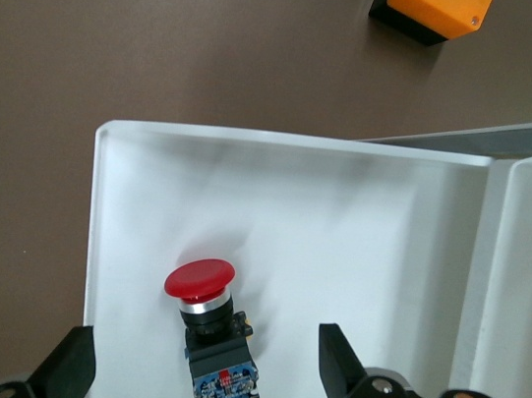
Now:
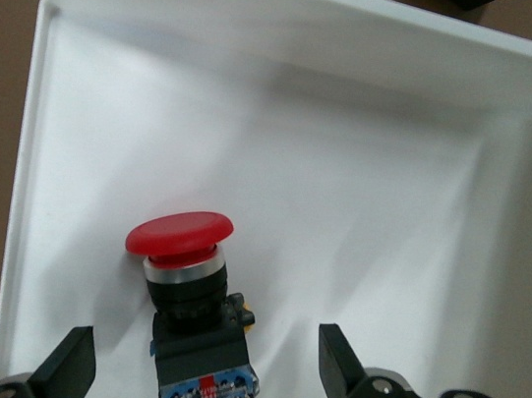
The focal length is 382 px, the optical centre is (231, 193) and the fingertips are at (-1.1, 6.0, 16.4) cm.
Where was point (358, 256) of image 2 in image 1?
[329, 275]
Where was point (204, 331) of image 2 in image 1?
[220, 341]
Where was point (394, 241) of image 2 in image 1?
[355, 261]
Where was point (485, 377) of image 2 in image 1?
[428, 352]
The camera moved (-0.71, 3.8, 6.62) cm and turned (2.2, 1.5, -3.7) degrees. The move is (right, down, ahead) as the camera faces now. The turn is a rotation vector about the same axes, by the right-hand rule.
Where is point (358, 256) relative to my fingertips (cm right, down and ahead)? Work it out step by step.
In image 1: (329, 275)
Lens distortion: small
Without the rotation = (329, 275) rotated by (-2.2, -1.5, 3.7) degrees = (313, 296)
Shift in x = 313 - 358 = -45 px
Pixels from centre = 313 - 231 = 82 px
Depth = (focal length * move right - pixels from centre * move ahead) / shift = (382 * (-0.71) - 82 * 6.62) / (-45) = (-271.22 - 542.84) / (-45) = -814.06 / (-45) = 18.1 cm
Right of the camera = (x - centre x) * depth / focal length = (358 - 231) * 18.1 / 382 = 6.0 cm
Down from the camera = (y - centre y) * depth / focal length = (256 - 193) * 18.1 / 382 = 3.0 cm
Offset = (right, down, depth) - fingertips = (6.0, 3.0, 18.1) - (-1.1, 6.0, 16.4) = (7.1, -3.0, 1.7) cm
Between the fingers? no
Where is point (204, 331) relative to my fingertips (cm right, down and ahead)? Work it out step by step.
In image 1: (220, 341)
Lens distortion: small
Without the rotation = (220, 341) rotated by (-2.2, -1.5, 3.7) degrees = (200, 357)
Shift in y = 357 - 331 = 26 px
Pixels from centre = 357 - 193 = 164 px
Depth = (focal length * move down - pixels from centre * move ahead) / shift = (382 * 3.8 - 164 * 6.62) / 26 = (1451.6 - 1085.68) / 26 = 365.92 / 26 = 14.1 cm
Right of the camera = (x - centre x) * depth / focal length = (204 - 231) * 14.1 / 382 = -1.0 cm
Down from the camera = (y - centre y) * depth / focal length = (331 - 193) * 14.1 / 382 = 5.1 cm
Offset = (right, down, depth) - fingertips = (-1.0, 5.1, 14.1) - (-1.1, 6.0, 16.4) = (0.1, -0.9, -2.3) cm
Between the fingers? maybe
